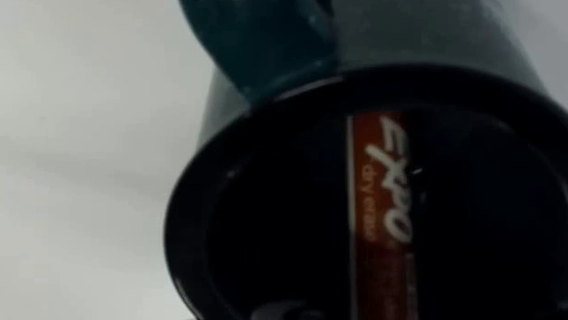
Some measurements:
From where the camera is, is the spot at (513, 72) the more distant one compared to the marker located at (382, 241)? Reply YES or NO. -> NO.
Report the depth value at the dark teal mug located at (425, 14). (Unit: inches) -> Approximately 5.5 in.
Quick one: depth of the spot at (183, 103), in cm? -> 23.6 cm.
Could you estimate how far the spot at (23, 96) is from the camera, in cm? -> 23.6 cm, roughly.
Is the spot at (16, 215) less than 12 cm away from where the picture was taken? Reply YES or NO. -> NO.
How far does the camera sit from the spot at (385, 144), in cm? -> Somewhere near 15.5 cm.
